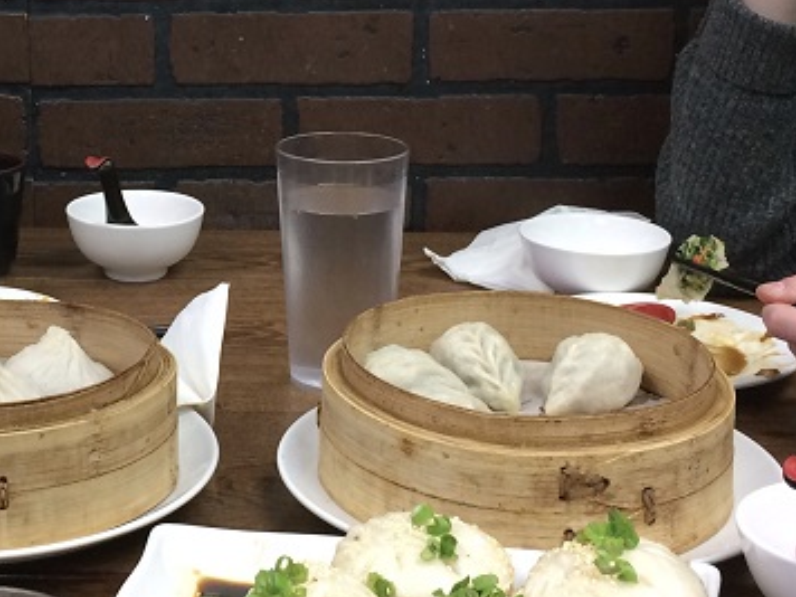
**What's the distance to the bamboo steamer basket near (524,446) from the camera position?**
1058 millimetres

**Roughly how long would you say the bamboo steamer basket near (524,446) is?**
187 millimetres

